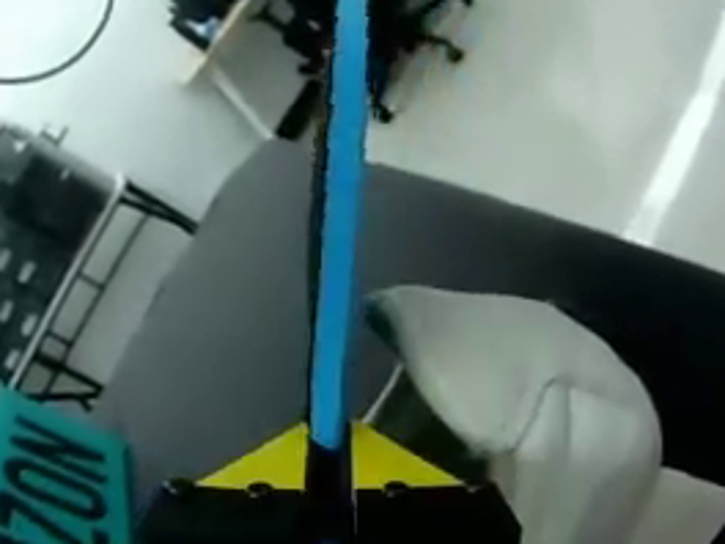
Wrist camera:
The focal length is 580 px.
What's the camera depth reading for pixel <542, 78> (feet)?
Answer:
5.4 feet.
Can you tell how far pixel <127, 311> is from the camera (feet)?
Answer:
That's 9.8 feet.
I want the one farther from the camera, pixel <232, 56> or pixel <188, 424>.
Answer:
The more distant is pixel <232, 56>.
